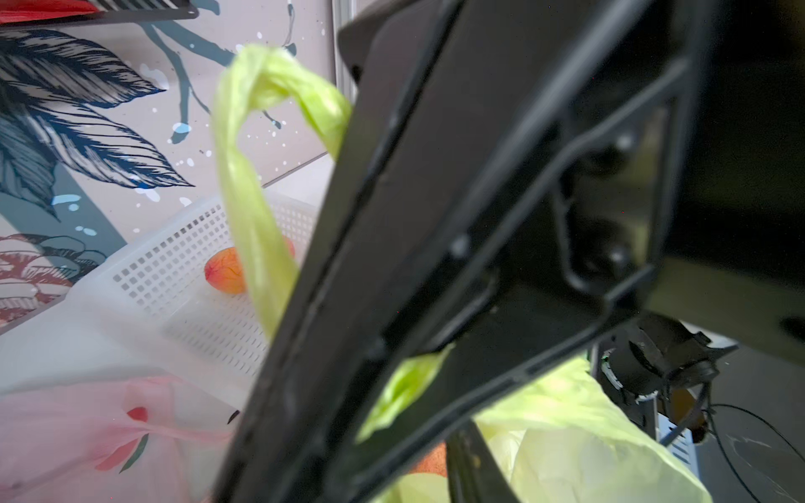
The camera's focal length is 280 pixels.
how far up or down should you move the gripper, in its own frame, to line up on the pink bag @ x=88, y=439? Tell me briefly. Move the gripper 22.1 cm down.
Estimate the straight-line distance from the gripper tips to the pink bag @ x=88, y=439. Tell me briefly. That's about 41.8 cm.
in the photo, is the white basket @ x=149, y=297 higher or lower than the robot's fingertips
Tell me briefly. In the photo, the white basket @ x=149, y=297 appears higher than the robot's fingertips.
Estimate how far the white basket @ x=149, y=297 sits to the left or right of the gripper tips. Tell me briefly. Approximately 34.1 cm left.
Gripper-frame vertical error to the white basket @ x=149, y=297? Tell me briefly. Go 14.4 cm down.
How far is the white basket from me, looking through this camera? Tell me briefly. About 38.3 cm.
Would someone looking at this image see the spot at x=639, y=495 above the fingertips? No.
